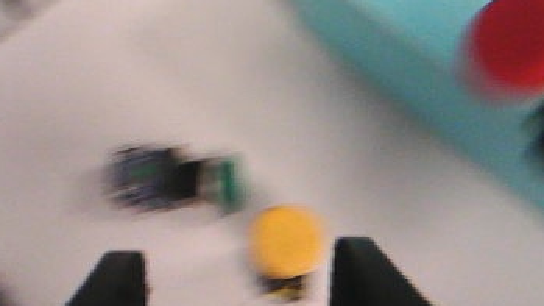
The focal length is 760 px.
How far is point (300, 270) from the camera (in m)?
0.393
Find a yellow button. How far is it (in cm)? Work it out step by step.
Location: (284, 234)
Edge pixels: (287, 205), (287, 278)
Size in pixels = 278 - 205 = 73 px
True size ≈ 3.7 cm
Depth = focal length × true size / size in pixels = 760 × 3.7 / 73 = 38.5 cm
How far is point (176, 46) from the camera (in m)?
0.539
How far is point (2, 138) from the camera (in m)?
0.511
